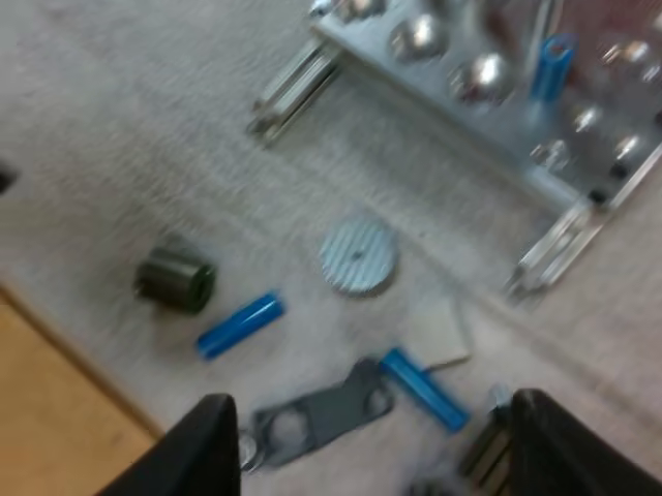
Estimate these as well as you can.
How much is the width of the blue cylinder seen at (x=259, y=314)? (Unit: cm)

Approximately 1.8 cm.

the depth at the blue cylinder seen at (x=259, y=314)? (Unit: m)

Approximately 0.436 m.

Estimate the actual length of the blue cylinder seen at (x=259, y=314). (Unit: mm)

Approximately 66 mm.

